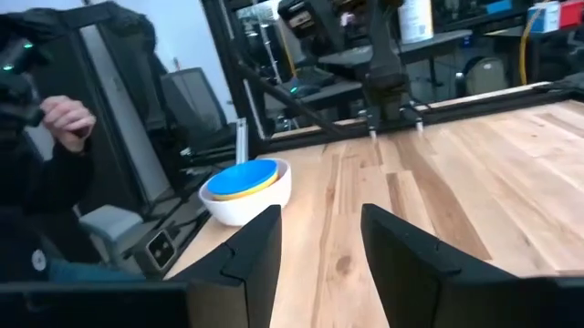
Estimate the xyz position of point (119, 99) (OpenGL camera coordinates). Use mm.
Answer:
(-1553, 573, -2574)

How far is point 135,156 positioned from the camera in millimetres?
2695

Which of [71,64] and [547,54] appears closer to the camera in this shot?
[71,64]

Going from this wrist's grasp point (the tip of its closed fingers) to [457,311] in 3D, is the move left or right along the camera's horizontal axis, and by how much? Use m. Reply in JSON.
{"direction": "right", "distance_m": 0.019}

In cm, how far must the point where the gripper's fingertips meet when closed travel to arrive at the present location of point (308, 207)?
38.7

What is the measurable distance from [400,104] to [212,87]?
94.80 inches

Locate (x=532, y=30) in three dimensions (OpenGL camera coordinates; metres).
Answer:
(1.817, 1.043, -2.269)

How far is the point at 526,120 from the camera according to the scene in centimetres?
58.9

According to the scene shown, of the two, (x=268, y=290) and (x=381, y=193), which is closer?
(x=268, y=290)

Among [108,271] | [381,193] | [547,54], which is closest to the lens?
[381,193]

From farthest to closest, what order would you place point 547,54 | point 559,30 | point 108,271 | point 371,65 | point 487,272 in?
point 547,54
point 559,30
point 108,271
point 371,65
point 487,272

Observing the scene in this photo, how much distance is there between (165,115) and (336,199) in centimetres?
59.1

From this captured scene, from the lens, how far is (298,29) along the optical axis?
1.265 feet

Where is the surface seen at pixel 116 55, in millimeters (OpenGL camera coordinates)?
(-1549, 942, -2511)

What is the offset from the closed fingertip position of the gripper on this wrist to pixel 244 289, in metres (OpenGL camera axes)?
(-0.021, -0.005, 0.053)

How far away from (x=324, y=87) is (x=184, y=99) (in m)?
1.78

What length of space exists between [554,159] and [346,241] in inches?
13.39

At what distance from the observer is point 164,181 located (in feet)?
9.49

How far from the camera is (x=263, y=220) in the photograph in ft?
0.29

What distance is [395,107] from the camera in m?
0.71

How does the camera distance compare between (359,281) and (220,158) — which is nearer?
(359,281)

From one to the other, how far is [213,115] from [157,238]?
2.38 metres

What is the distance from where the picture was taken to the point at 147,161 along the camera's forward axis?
2.77m

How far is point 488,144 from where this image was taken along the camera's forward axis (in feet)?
1.76

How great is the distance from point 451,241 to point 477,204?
0.284 ft

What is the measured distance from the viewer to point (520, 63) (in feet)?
8.11

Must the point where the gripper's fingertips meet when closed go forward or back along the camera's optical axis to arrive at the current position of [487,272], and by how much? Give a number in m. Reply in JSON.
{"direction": "back", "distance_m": 0.050}
